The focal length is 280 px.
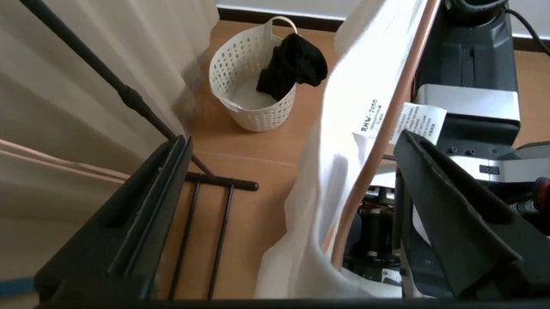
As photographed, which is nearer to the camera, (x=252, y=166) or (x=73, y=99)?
(x=73, y=99)

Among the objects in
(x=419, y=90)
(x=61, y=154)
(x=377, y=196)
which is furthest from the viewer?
(x=377, y=196)

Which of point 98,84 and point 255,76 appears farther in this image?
point 255,76

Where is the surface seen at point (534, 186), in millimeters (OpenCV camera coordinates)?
(318, 38, 333)

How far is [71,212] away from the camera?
73.4 centimetres

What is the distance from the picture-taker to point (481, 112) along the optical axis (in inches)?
16.90

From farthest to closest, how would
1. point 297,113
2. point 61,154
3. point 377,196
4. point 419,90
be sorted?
1. point 297,113
2. point 377,196
3. point 61,154
4. point 419,90

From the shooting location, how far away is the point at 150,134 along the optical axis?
1079 millimetres

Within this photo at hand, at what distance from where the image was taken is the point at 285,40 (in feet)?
3.76

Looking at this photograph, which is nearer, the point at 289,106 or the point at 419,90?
the point at 419,90

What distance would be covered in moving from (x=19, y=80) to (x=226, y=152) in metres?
0.95

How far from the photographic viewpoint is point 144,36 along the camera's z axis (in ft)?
2.91

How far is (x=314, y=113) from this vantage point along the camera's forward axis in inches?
58.07

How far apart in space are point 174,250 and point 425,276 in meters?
1.16

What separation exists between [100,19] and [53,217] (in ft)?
1.68

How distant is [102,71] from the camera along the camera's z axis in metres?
0.47

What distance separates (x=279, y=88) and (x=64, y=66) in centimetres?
85.5

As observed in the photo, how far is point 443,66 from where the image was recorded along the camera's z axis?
466 millimetres

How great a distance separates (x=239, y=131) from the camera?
4.848 feet

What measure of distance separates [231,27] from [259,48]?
477 mm

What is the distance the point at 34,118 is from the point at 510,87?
883 millimetres

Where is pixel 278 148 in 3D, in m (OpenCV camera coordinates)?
(0.038, -0.036, 1.432)

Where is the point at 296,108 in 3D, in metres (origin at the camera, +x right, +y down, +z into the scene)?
(0.137, -0.250, 1.497)
